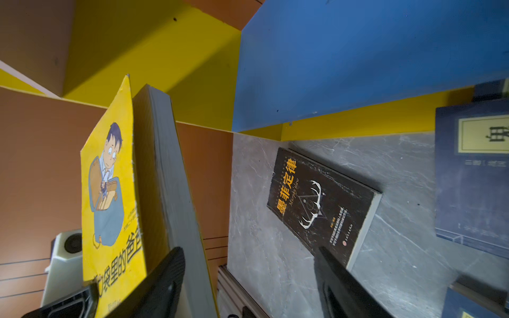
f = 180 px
Which is true of the black book at (x=326, y=206) compared with the yellow cover at (x=114, y=259): it is farther from the camera, or it is closer to the camera?

farther

Is the black book at (x=326, y=206) narrow enough to fit between fingers with a 9 inches opening? (yes/no)

Yes.

For the black book at (x=326, y=206) to end up at the yellow cover at (x=114, y=259), does it shift right or left?

left

